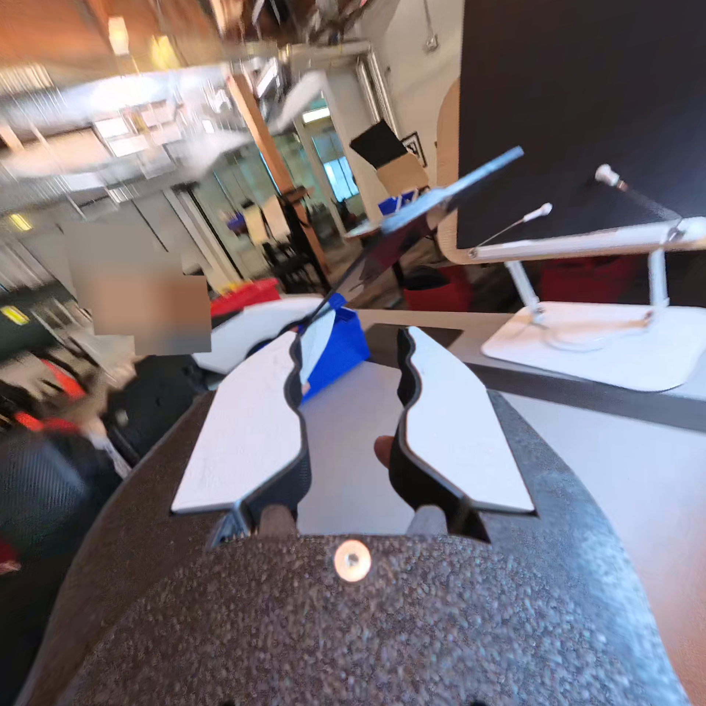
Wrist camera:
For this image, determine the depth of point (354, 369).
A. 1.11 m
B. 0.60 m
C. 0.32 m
B. 0.60 m
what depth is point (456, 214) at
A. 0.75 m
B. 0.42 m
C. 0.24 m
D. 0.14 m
B. 0.42 m
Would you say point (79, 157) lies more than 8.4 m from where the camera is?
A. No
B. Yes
A. No
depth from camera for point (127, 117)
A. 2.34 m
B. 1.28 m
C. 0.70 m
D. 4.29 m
D. 4.29 m
